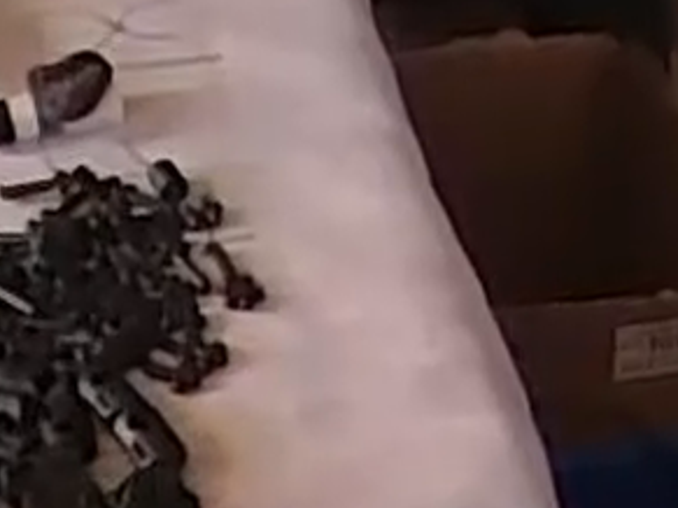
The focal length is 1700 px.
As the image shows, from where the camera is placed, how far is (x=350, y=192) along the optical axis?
507 millimetres

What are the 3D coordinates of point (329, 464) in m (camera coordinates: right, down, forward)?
(-0.002, 0.054, 0.435)

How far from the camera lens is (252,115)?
541mm

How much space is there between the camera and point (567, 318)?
2.492 feet

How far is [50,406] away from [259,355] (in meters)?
0.059

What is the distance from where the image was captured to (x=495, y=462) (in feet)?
1.411

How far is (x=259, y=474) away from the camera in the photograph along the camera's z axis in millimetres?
432

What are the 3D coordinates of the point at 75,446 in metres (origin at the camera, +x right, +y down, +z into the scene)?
(-0.068, 0.050, 0.438)

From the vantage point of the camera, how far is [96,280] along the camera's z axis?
0.485 m

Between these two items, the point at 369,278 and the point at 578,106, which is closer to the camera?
the point at 369,278

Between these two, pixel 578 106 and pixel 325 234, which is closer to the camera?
pixel 325 234

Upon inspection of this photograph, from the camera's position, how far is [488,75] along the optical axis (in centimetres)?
82.5

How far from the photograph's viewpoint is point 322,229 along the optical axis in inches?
19.61

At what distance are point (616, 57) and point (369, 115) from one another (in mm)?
352

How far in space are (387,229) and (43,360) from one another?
10.7 cm

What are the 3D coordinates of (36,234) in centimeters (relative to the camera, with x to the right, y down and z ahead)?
(-8.8, -0.6, 49.6)

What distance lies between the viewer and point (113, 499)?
42.1 centimetres

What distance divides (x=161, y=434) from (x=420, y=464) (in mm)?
68

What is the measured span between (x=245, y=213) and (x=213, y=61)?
7.5 cm

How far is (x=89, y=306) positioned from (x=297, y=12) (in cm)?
14.6

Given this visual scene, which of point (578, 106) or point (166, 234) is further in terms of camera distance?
point (578, 106)
